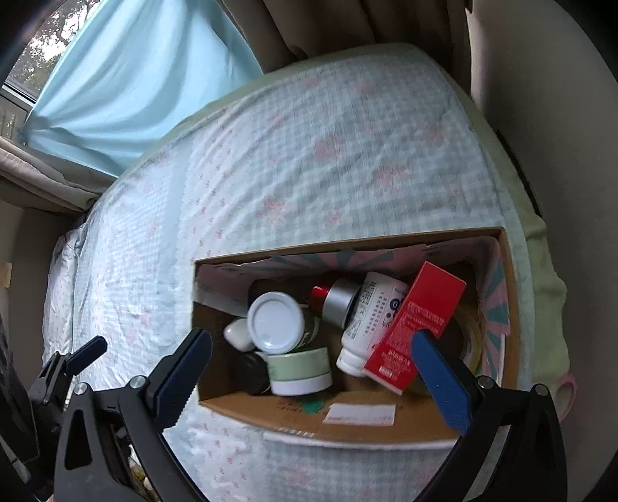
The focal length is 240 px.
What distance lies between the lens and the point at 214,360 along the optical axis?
25.3 cm

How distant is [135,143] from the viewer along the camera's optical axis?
2.593ft

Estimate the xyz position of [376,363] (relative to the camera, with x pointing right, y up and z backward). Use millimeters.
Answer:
(54, -80, -173)

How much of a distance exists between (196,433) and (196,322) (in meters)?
0.27

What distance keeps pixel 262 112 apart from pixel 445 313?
1.564 ft

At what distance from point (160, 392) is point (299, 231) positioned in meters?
0.28

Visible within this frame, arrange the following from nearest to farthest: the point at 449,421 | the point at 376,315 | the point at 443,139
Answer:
the point at 449,421 → the point at 376,315 → the point at 443,139

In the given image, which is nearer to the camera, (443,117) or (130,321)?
(443,117)

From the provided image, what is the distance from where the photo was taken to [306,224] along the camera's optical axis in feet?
1.04

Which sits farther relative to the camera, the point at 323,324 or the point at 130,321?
the point at 130,321

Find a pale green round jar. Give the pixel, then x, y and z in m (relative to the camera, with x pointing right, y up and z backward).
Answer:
[299,369], at (-0.009, -0.104, -0.217)

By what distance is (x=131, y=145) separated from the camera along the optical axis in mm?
795

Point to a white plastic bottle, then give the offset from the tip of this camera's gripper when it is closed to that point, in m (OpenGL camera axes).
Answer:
(371, 317), offset (0.059, -0.014, -0.087)

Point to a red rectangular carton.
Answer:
(415,328)

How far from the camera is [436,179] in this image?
0.26 meters

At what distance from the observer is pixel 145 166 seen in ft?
1.85

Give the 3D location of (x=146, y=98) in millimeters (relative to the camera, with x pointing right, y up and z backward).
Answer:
(-641, 656, -590)

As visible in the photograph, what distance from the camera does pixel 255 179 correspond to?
0.37 metres

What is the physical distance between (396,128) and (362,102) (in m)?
0.09

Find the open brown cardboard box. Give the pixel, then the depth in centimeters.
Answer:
(386, 419), 17.0 centimeters

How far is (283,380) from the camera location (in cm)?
21.8
